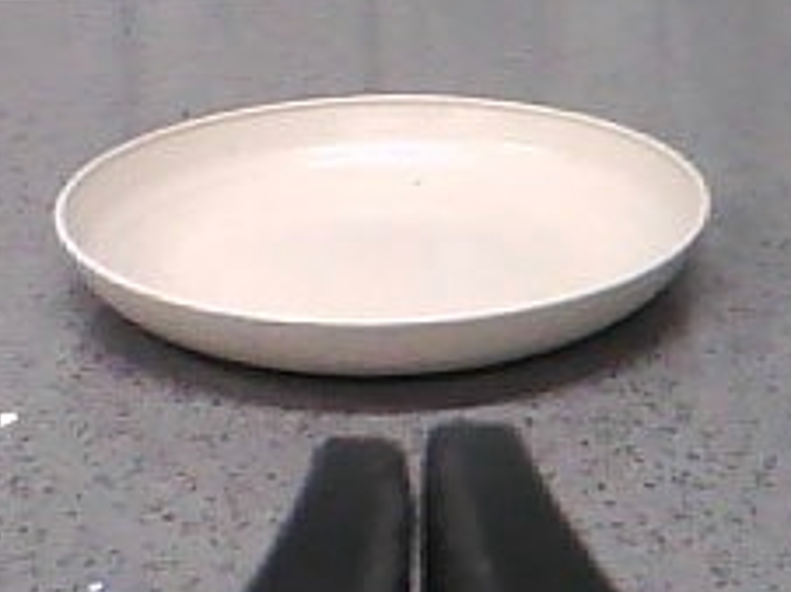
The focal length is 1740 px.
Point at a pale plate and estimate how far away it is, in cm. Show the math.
Location: (372, 236)
Endpoints: (61, 234), (694, 234)
Span in the image = 694 - 61 = 633 px
Physical span ≈ 18.7 cm
Distance from the camera = focal length × physical span / span in the image = 1740 × 18.7 / 633 = 51.4 cm
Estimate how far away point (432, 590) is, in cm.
10.1
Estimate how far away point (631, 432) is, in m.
0.43
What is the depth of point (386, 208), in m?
0.57
